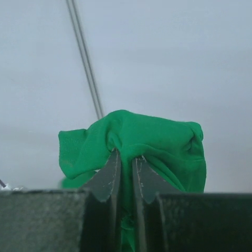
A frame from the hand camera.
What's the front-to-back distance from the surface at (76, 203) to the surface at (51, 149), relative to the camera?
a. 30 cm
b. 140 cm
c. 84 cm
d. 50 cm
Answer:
c.
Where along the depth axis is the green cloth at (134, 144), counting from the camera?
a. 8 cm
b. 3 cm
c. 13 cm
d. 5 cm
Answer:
c.
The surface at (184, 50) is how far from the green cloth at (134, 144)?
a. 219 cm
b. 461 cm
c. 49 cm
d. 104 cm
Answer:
c.
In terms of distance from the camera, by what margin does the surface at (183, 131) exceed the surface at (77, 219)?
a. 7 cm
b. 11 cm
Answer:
b.
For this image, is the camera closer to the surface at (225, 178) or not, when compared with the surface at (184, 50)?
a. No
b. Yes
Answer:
a.
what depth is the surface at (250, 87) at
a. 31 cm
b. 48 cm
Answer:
b.
